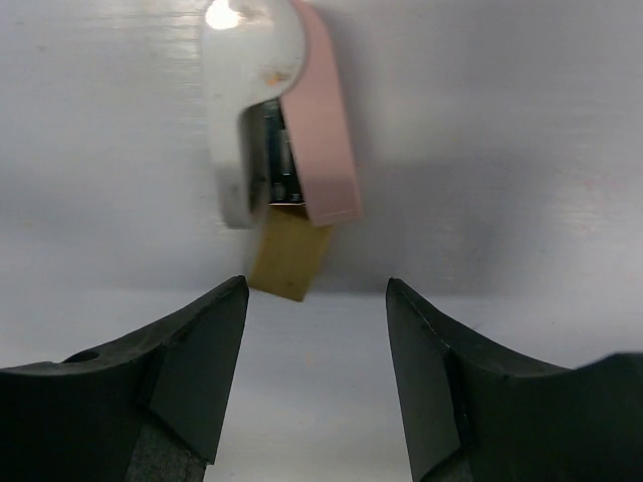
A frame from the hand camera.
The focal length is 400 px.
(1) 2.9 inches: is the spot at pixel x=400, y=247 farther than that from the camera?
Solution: yes
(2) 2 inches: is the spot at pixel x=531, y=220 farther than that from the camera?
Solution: yes
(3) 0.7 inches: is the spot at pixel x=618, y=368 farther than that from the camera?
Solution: yes
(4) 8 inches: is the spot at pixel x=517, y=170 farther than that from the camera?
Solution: no
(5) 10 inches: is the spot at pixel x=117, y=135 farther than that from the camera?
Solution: no
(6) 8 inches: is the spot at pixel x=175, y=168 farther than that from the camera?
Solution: no
